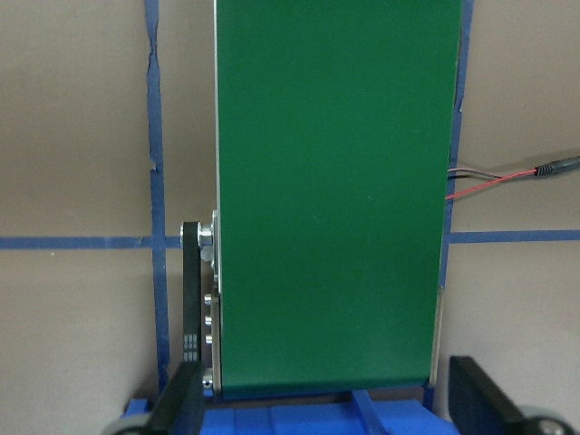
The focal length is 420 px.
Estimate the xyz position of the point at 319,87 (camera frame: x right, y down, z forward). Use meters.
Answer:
(0.017, -0.079, 0.257)

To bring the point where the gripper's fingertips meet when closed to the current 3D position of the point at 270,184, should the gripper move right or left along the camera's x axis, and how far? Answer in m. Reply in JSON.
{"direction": "left", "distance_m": 0.025}

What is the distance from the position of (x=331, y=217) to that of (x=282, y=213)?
0.032 meters

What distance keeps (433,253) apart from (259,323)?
0.127 metres

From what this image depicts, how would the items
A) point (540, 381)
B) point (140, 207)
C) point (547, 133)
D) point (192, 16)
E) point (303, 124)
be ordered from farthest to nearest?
point (540, 381)
point (547, 133)
point (140, 207)
point (192, 16)
point (303, 124)

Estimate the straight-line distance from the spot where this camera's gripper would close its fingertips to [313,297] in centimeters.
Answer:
12.4

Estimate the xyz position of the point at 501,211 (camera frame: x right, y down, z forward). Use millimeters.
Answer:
(183, -5, 367)

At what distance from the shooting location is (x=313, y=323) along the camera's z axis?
0.944 feet

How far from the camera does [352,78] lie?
259 millimetres

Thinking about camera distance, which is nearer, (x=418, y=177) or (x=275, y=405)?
(x=418, y=177)

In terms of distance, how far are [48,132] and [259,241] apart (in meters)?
0.181

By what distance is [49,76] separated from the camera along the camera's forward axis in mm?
303

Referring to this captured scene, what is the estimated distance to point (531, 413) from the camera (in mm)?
411

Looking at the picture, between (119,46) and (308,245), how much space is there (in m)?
0.198

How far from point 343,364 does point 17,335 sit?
26.1cm

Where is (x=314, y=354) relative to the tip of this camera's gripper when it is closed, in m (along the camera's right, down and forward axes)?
(0.004, 0.038, 0.133)

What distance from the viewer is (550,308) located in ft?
1.288

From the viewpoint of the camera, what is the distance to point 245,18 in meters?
0.243

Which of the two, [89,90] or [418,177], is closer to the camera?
[418,177]

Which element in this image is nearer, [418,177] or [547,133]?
[418,177]

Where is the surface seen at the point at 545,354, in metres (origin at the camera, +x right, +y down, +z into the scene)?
(0.243, 0.132, 0.402)

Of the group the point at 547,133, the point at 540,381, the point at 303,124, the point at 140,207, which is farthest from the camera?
the point at 540,381

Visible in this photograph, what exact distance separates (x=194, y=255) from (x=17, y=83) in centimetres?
17.8

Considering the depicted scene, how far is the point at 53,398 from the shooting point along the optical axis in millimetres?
351

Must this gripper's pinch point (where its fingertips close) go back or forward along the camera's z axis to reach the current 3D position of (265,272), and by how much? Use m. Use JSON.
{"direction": "forward", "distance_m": 0.116}

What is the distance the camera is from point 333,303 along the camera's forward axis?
0.287 m

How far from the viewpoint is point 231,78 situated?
0.249 m
